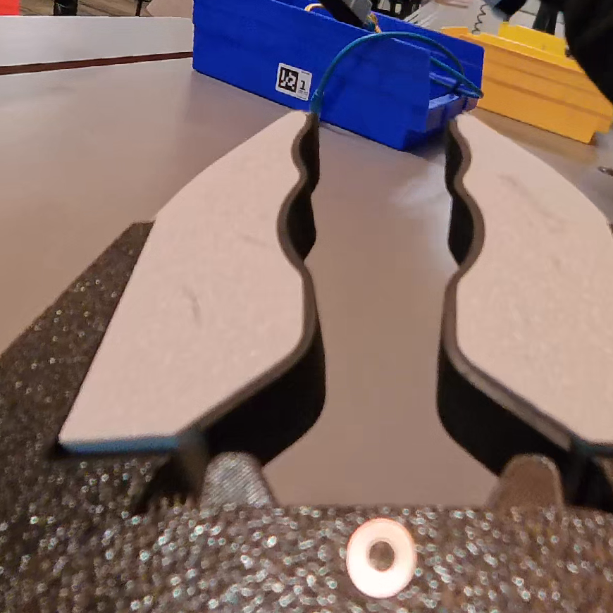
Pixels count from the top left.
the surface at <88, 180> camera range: 36 cm
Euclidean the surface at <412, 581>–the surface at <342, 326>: 23 cm
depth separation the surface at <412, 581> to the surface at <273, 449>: 3 cm
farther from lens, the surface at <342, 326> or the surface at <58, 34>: the surface at <58, 34>
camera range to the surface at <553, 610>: 5 cm
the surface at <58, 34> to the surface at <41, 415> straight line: 68 cm
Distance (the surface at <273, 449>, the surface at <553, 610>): 4 cm
